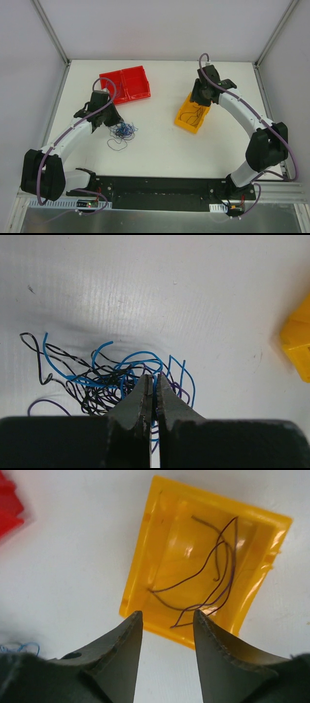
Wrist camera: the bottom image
Give me the depth of the spot at pixel column 138, row 569.
=> About 8 in
depth check: the spot at pixel column 58, row 529 beyond the spot at pixel column 144, row 494?
=> Yes
Find the depth of the yellow bin at column 157, row 568.
=> About 11 in
How much extra distance from the camera does the spot at pixel column 31, row 536 have compared with the spot at pixel column 100, row 501?
=> About 2 in
The spot at pixel column 218, row 573 — depth?
=> About 10 in
Q: distance between the spot at pixel column 207, row 531 and the yellow bin at column 157, row 568?
=> About 3 in
Compute the depth of the spot at pixel column 207, row 531 in camera coordinates.
=> About 10 in
